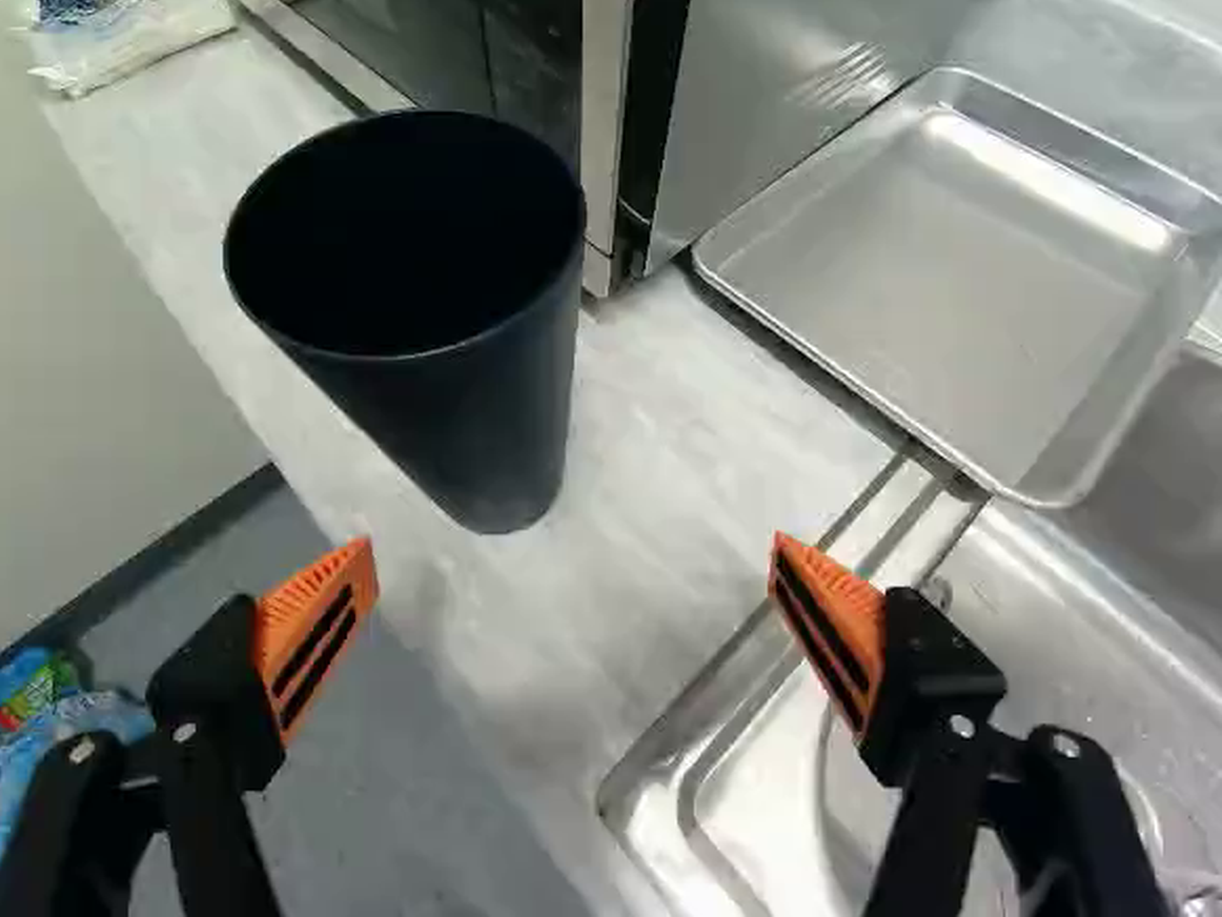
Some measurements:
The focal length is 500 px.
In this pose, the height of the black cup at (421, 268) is 16.9cm.
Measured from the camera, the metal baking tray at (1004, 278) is 32.0cm away.
